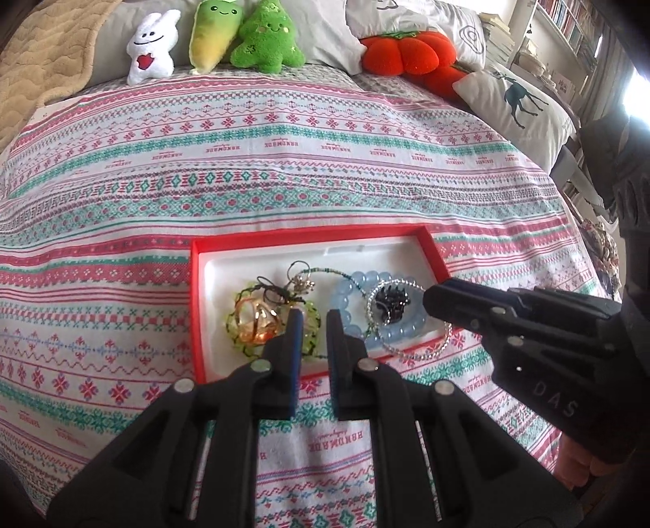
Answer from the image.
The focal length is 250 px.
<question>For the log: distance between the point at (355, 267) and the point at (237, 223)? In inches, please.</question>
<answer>4.3 inches</answer>
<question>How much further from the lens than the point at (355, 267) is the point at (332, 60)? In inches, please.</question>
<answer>14.3 inches</answer>
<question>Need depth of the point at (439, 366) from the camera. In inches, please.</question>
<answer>7.3 inches</answer>
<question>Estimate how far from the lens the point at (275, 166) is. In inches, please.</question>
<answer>10.4 inches</answer>
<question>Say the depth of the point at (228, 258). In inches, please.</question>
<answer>6.3 inches</answer>
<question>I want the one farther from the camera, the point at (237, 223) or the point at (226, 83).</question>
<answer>the point at (226, 83)</answer>
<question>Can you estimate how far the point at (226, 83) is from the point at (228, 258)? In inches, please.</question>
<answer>12.3 inches</answer>
